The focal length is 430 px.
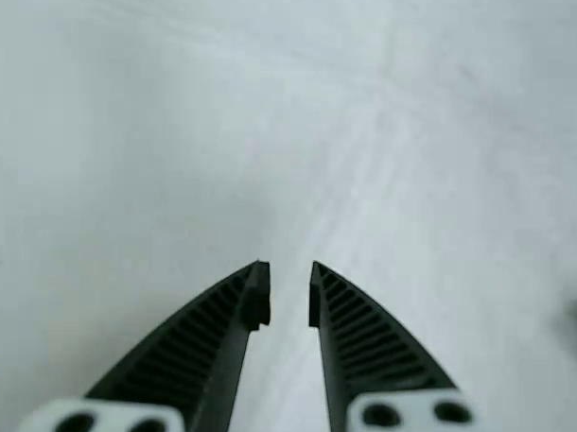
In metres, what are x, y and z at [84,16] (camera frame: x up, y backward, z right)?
(0.094, -0.202, -0.096)

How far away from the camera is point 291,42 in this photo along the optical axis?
184mm

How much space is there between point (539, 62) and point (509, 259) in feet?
0.259

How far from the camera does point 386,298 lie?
0.161 meters

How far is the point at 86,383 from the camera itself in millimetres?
171

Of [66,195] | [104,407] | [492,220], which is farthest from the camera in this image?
[66,195]

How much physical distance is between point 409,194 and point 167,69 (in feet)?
0.388

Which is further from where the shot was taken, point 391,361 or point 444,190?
point 444,190

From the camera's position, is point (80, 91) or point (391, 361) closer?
point (391, 361)

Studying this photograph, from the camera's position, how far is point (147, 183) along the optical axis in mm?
183

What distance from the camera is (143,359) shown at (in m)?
0.090

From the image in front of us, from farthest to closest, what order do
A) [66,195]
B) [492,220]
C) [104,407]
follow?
[66,195] → [492,220] → [104,407]

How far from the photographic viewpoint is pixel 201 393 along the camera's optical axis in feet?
0.273

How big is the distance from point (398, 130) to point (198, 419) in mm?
132

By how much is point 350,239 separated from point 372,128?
46mm

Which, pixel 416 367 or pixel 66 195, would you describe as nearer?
pixel 416 367

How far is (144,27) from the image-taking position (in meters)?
0.196

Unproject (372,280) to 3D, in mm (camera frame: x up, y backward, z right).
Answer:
(-25, -163, 32)

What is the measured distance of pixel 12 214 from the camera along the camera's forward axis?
0.189 m

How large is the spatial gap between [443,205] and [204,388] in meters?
0.116

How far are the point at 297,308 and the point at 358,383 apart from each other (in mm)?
81

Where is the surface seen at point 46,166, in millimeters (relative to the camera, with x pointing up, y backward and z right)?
(22, -191, -107)

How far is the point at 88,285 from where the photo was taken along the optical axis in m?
0.178
